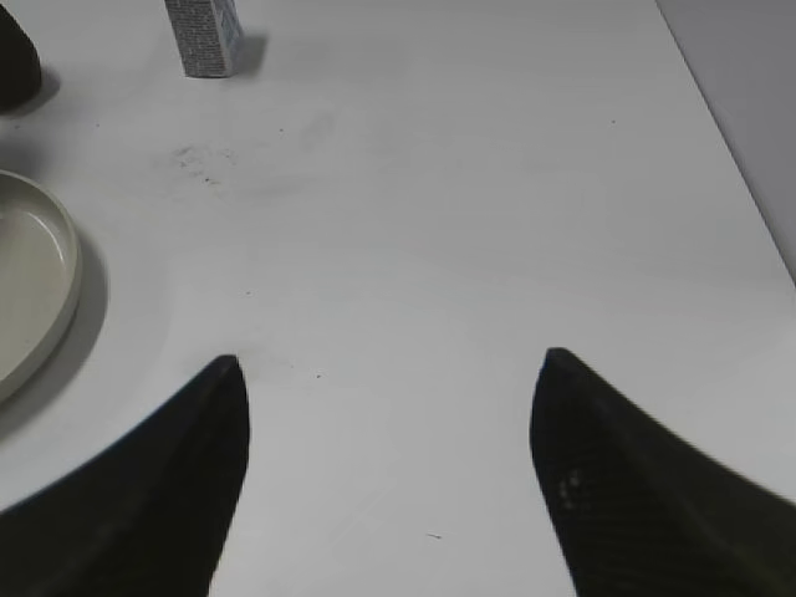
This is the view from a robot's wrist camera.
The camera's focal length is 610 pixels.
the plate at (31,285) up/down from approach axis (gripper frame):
down by 10.7 cm
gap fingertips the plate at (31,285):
39.1 cm
